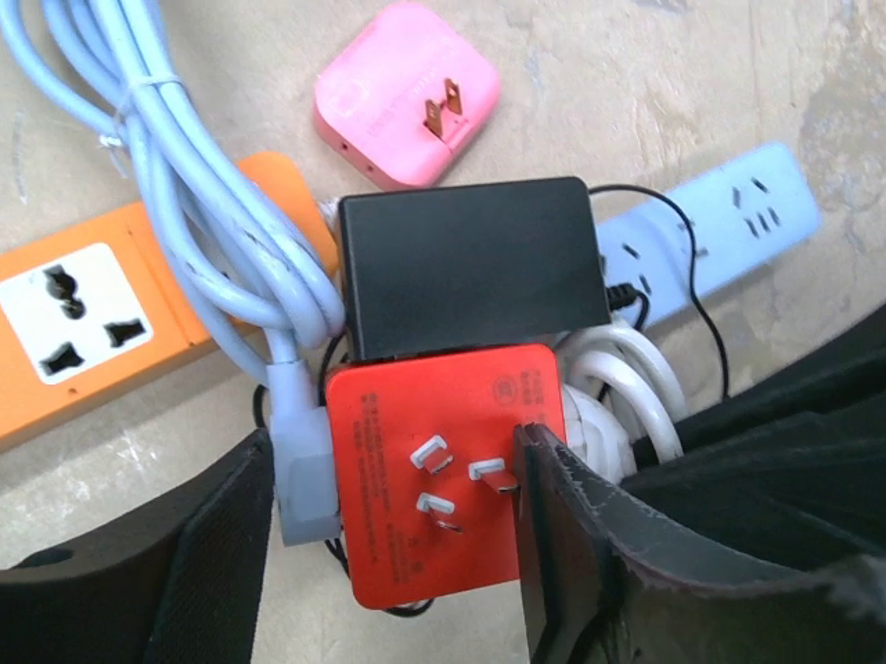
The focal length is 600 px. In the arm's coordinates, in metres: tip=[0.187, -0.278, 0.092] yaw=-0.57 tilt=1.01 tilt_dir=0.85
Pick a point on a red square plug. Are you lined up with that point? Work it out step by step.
Red square plug: pixel (428, 414)
Where the gripper would land if it went straight down: (407, 434)
Offset right in the image: about 0.004 m
Offset up in the image: about 0.005 m
Image right, in the arm's axes = (cos(yaw), sin(yaw)) = (cos(-0.57), sin(-0.57)) = (0.842, -0.540)
Image up, in the arm's axes = (-sin(yaw), cos(yaw)) = (0.540, 0.842)
Move = offset right * image right + offset up * image up = 0.004 * (0.842, -0.540) + 0.005 * (0.540, 0.842) = (0.006, 0.002) m
New position = tip + move = (0.187, -0.278) + (0.006, 0.002) = (0.193, -0.276) m
Length of the move = sqrt(0.006^2 + 0.002^2) = 0.006 m
Lined up (within 0.02 m)? 0.006 < 0.02, so yes
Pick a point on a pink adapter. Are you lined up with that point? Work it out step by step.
Pink adapter: pixel (407, 89)
Where the gripper would land if it went straight down: (407, 434)
Offset right in the image: about 0.009 m
Offset up in the image: about 0.128 m
Image right, in the arm's axes = (cos(yaw), sin(yaw)) = (cos(-0.57), sin(-0.57)) = (0.842, -0.540)
Image up, in the arm's axes = (-sin(yaw), cos(yaw)) = (0.540, 0.842)
Move = offset right * image right + offset up * image up = 0.009 * (0.842, -0.540) + 0.128 * (0.540, 0.842) = (0.077, 0.103) m
New position = tip + move = (0.187, -0.278) + (0.077, 0.103) = (0.264, -0.175) m
Length of the move = sqrt(0.077^2 + 0.103^2) = 0.129 m
Lined up (within 0.02 m)? 0.129 >= 0.02, so no
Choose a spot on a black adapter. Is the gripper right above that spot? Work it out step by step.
Black adapter: pixel (468, 259)
Where the gripper would land if it went straight down: (407, 434)
Offset right in the image: about 0.016 m
Offset up in the image: about 0.046 m
Image right, in the arm's axes = (cos(yaw), sin(yaw)) = (cos(-0.57), sin(-0.57)) = (0.842, -0.540)
Image up, in the arm's axes = (-sin(yaw), cos(yaw)) = (0.540, 0.842)
Move = offset right * image right + offset up * image up = 0.016 * (0.842, -0.540) + 0.046 * (0.540, 0.842) = (0.038, 0.030) m
New position = tip + move = (0.187, -0.278) + (0.038, 0.030) = (0.225, -0.248) m
Length of the move = sqrt(0.038^2 + 0.030^2) = 0.048 m
Lined up (within 0.02 m)? 0.048 >= 0.02, so no
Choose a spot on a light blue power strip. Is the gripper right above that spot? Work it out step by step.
Light blue power strip: pixel (751, 206)
Where the gripper would land if it went straight down: (407, 434)
Offset right in the image: about 0.151 m
Offset up in the image: about 0.092 m
Image right, in the arm's axes = (cos(yaw), sin(yaw)) = (cos(-0.57), sin(-0.57)) = (0.842, -0.540)
Image up, in the arm's axes = (-sin(yaw), cos(yaw)) = (0.540, 0.842)
Move = offset right * image right + offset up * image up = 0.151 * (0.842, -0.540) + 0.092 * (0.540, 0.842) = (0.177, -0.004) m
New position = tip + move = (0.187, -0.278) + (0.177, -0.004) = (0.364, -0.282) m
Length of the move = sqrt(0.177^2 + (-0.004)^2) = 0.177 m
Lined up (within 0.02 m)? 0.177 >= 0.02, so no
